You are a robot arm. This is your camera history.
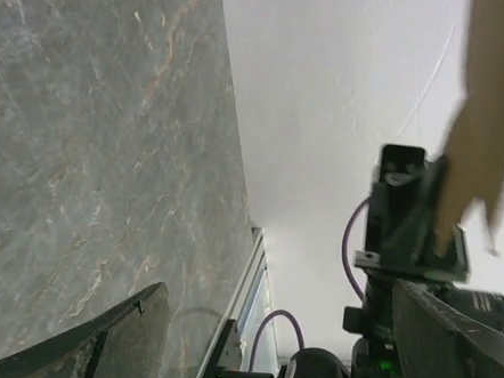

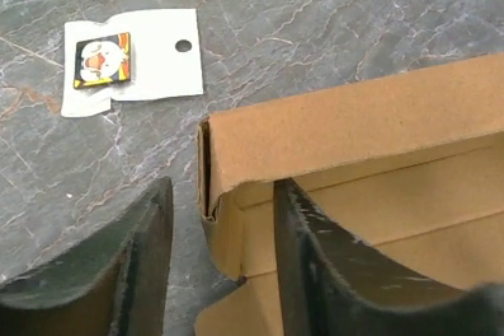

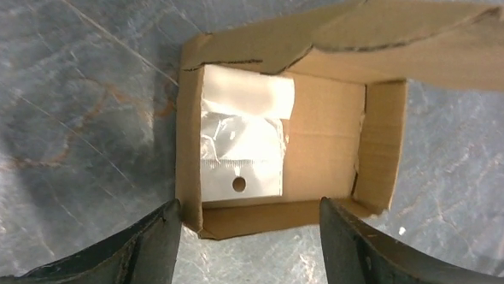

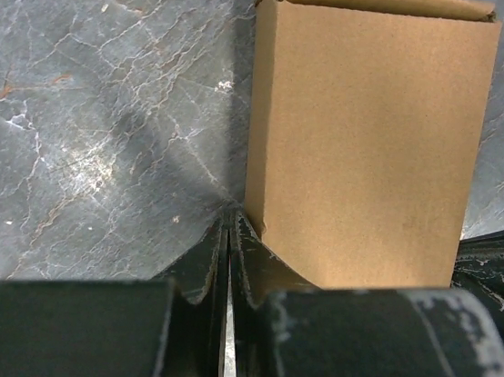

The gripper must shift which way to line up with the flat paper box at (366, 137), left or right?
right
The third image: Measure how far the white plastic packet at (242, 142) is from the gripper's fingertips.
about 35 mm
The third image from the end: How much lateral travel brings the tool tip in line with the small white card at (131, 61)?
left: 42 mm
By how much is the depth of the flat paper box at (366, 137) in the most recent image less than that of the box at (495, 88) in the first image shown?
56 mm
